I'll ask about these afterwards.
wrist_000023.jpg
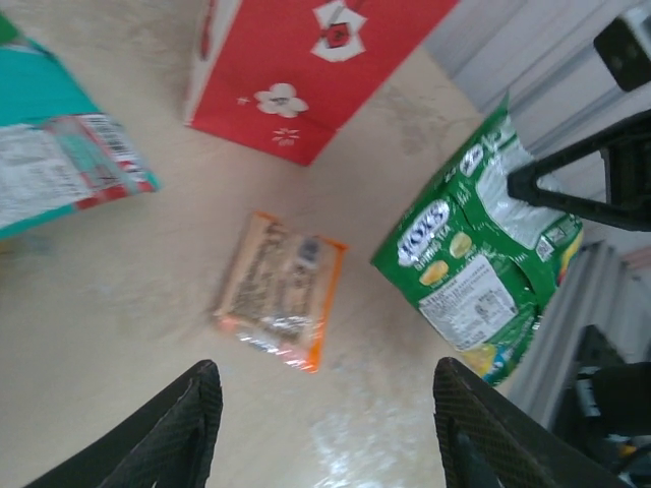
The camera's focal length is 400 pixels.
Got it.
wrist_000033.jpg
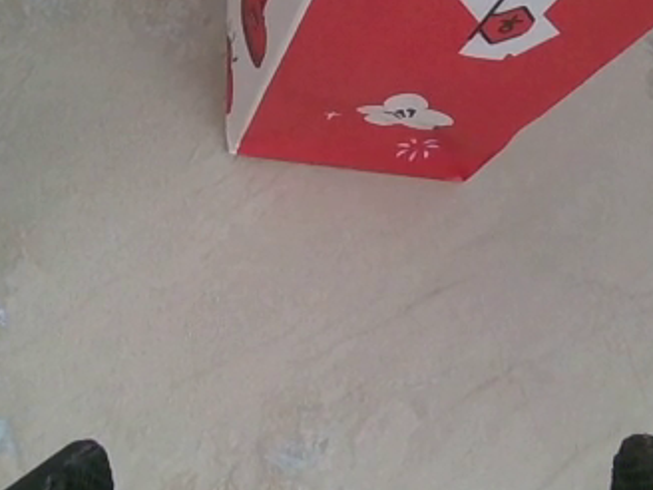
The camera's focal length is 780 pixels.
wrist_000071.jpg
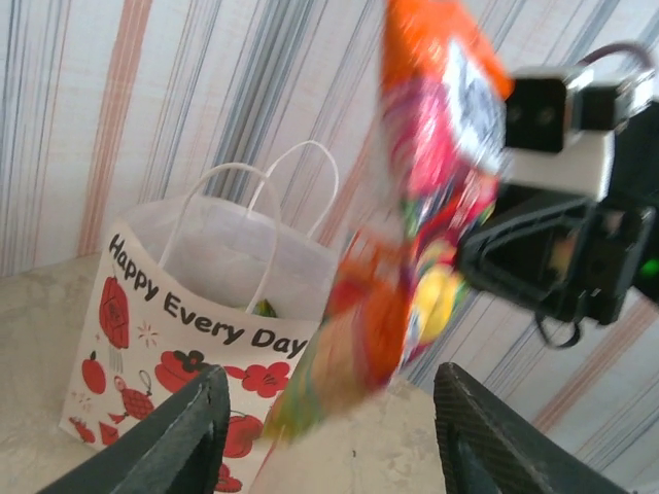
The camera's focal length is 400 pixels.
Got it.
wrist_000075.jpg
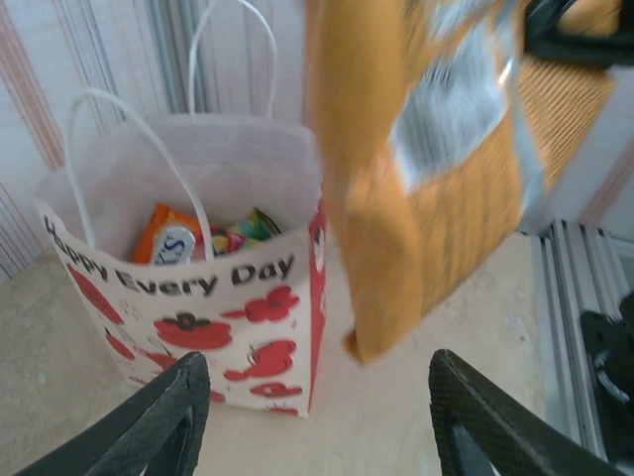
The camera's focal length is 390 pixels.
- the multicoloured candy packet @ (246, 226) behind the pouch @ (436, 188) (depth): 30 centimetres
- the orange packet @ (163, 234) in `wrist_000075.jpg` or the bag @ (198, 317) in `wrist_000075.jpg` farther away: the orange packet
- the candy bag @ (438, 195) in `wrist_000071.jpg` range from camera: 11 centimetres
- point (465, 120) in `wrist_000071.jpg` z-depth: 13 centimetres
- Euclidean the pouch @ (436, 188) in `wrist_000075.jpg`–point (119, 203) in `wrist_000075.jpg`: 32 centimetres
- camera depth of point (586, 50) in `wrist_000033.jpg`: 25 centimetres
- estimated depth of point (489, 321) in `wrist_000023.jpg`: 25 centimetres
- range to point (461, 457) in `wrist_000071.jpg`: 8 centimetres
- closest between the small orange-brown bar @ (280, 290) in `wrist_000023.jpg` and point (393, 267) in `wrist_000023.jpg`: point (393, 267) in `wrist_000023.jpg`
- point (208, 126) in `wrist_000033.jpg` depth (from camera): 33 centimetres
